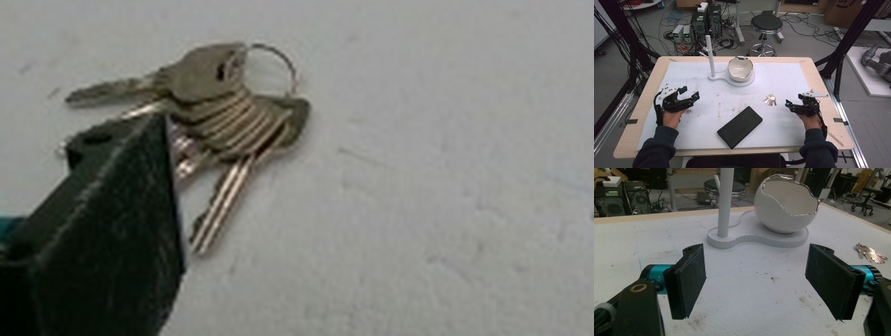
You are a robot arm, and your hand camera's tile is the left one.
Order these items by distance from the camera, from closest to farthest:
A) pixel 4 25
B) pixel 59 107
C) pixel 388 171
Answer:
pixel 388 171
pixel 59 107
pixel 4 25

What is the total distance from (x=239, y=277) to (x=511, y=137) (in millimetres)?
78

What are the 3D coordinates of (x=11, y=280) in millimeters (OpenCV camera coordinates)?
(-26, 11, 72)

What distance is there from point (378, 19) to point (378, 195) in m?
0.065

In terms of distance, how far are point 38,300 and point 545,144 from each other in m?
0.144

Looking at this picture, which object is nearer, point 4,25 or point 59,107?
point 59,107

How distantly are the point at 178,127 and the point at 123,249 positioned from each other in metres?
0.109

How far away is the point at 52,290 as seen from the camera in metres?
0.075

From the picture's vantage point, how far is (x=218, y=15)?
228 millimetres

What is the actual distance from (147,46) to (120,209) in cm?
14.0

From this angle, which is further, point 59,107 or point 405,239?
point 59,107

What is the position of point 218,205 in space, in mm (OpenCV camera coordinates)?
(-18, 9, 184)

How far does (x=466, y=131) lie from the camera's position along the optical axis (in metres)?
0.191

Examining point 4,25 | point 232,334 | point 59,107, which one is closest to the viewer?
point 232,334

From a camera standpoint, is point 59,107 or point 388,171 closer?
point 388,171

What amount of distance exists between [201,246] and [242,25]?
7.7 centimetres

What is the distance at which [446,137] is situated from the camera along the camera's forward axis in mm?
190

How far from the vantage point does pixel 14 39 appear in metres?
0.230

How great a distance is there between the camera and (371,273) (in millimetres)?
168

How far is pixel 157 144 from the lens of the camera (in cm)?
10.5

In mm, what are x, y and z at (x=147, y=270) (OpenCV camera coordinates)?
(-19, 13, 98)

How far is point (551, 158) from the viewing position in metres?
0.182

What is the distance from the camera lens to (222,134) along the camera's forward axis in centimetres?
19.4
